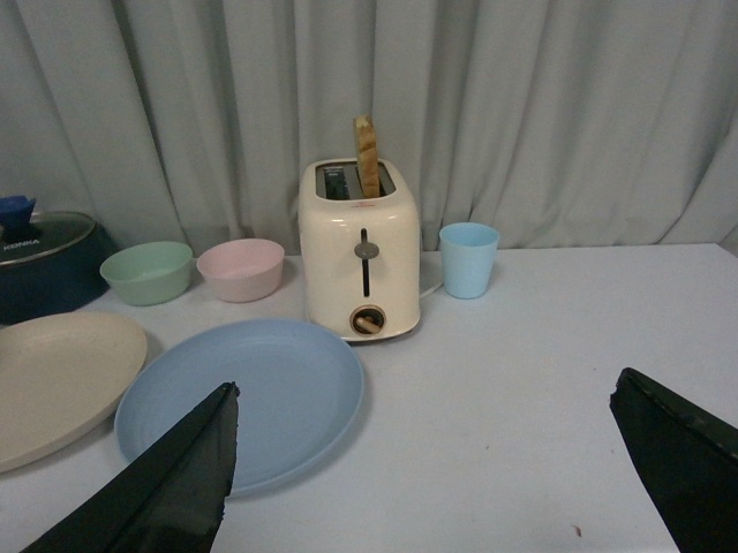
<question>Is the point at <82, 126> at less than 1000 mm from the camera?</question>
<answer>yep</answer>
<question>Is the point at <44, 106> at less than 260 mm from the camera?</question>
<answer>nope</answer>
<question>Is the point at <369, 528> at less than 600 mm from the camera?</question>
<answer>yep</answer>
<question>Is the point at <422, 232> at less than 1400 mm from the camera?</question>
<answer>yep</answer>
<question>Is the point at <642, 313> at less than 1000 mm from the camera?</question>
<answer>yep</answer>
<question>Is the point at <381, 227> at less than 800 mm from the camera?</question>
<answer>yep</answer>
